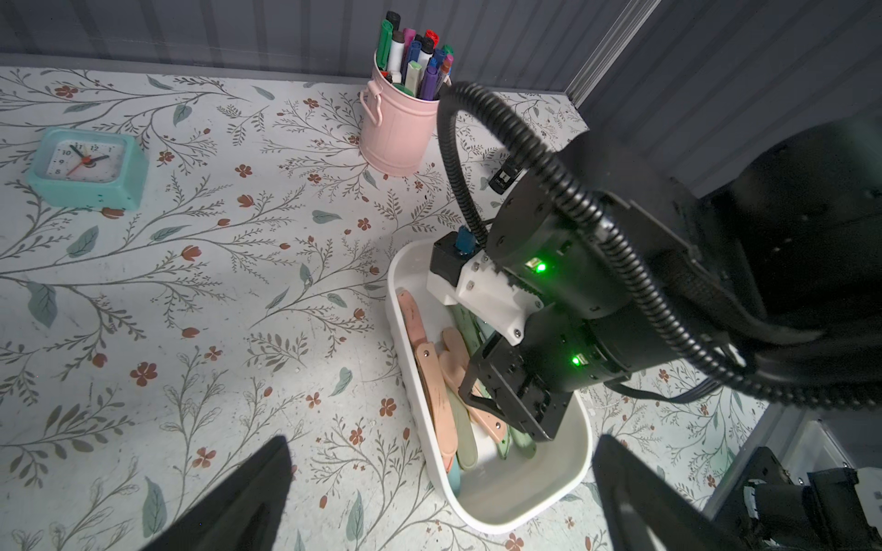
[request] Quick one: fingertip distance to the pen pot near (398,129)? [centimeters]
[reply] 35.2
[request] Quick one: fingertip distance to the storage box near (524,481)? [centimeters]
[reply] 24.8
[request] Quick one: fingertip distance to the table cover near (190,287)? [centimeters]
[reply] 29.8
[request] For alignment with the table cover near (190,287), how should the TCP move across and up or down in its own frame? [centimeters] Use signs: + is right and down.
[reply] [-22.9, 4.8]
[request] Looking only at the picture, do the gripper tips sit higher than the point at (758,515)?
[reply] yes
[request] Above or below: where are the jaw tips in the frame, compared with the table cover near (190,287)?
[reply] below
